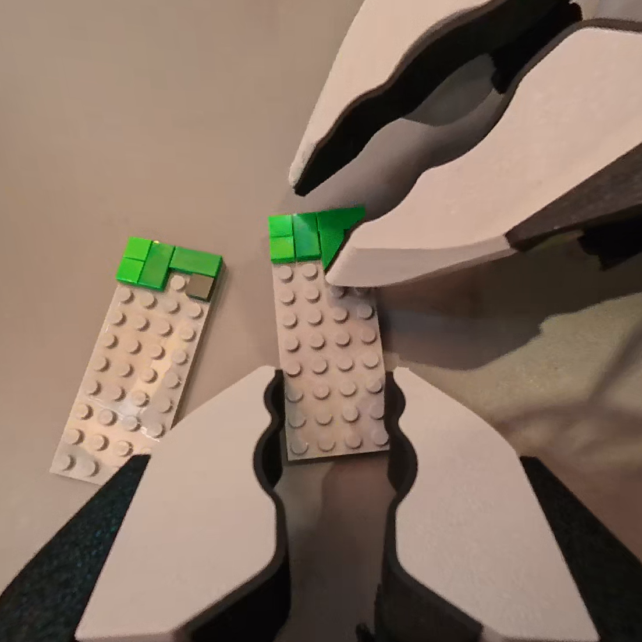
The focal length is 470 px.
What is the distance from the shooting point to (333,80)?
0.140 metres

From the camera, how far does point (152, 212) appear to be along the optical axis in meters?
0.178

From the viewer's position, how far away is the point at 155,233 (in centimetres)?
17.4

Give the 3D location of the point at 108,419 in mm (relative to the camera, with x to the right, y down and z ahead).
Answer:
(-66, 32, 144)

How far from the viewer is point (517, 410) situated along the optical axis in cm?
14.5

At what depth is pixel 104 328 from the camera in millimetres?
158

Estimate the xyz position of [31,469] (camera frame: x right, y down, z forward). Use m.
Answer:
(-0.090, 0.048, 0.143)

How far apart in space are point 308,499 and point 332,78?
0.118m

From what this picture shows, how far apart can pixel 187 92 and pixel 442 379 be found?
0.144 m

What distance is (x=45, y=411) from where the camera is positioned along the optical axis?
151 millimetres

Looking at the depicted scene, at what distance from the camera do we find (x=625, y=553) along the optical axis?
0.220 feet

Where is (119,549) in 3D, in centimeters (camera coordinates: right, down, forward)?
(-3.2, 3.6, 6.9)

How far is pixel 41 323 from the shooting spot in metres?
0.162

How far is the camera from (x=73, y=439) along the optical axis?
14.2 cm
